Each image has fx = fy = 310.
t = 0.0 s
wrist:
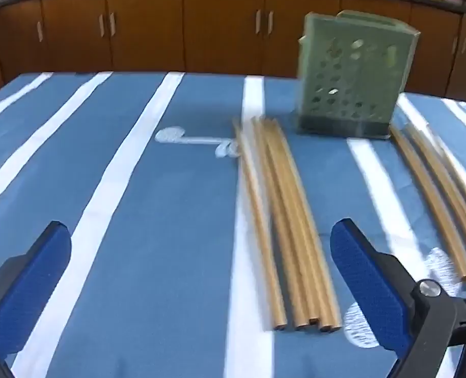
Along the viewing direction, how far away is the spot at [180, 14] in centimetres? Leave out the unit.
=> 127.1
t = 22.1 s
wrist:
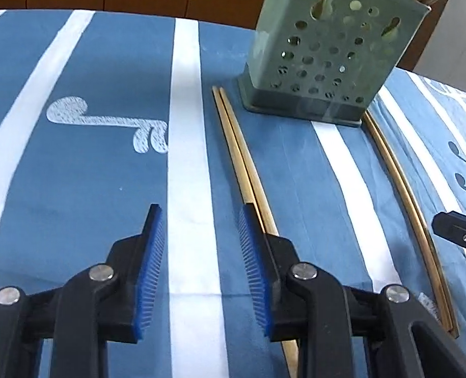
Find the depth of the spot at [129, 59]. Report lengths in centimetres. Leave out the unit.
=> 27.2
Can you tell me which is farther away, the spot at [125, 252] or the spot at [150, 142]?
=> spot at [150, 142]
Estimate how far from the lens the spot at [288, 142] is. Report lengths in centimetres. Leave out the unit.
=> 25.7
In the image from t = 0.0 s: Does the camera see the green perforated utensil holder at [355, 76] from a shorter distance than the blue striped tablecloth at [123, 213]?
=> No.
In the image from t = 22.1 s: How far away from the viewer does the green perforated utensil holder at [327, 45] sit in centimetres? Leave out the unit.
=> 22.1
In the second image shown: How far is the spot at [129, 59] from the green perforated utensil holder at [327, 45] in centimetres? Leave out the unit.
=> 18.4
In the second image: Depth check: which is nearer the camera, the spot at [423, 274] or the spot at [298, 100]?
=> spot at [423, 274]
